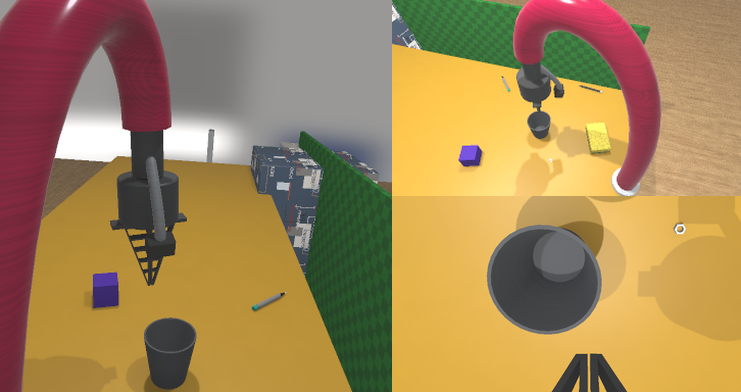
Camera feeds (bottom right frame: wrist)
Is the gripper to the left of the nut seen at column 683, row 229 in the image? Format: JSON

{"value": true}

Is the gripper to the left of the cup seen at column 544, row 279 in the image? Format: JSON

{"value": false}

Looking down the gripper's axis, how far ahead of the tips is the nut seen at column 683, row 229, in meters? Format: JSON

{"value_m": 0.181}

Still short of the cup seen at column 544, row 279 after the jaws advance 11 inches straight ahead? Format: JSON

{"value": false}

